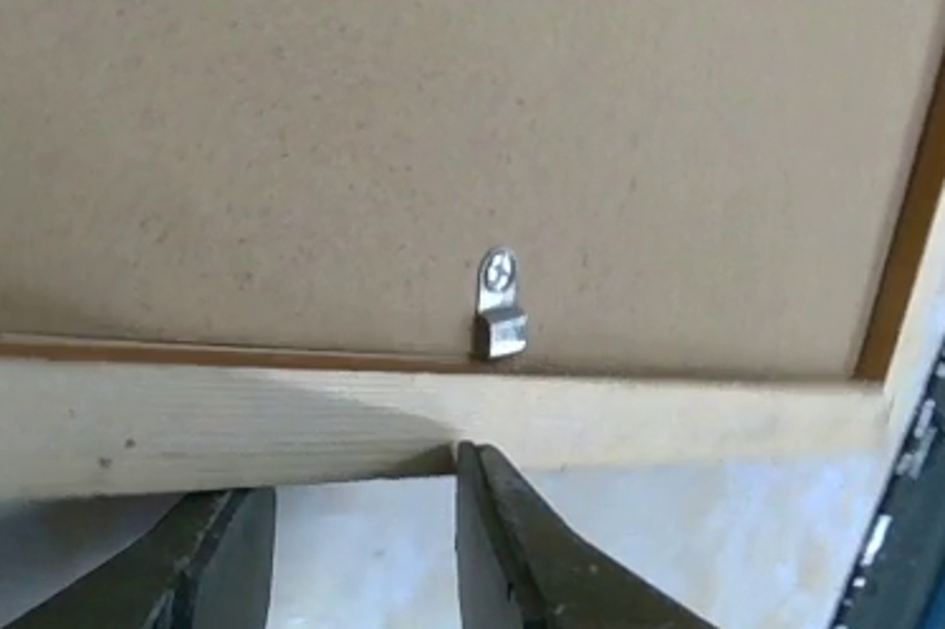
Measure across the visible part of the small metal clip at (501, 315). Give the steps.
Real span ≈ 1.9 cm
Edge pixels: (501, 248), (501, 357)
Apparent span = 357 − 248 = 109 px
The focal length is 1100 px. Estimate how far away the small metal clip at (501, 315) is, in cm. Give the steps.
Distance from the camera = focal length × real span ÷ apparent span = 1100 × 1.9 ÷ 109 = 19.2 cm
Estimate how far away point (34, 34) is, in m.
0.116
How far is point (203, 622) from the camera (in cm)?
9.5
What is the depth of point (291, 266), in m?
0.148
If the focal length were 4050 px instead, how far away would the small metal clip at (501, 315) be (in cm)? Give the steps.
Distance from the camera = focal length × real span ÷ apparent span = 4050 × 1.9 ÷ 109 = 70.6 cm
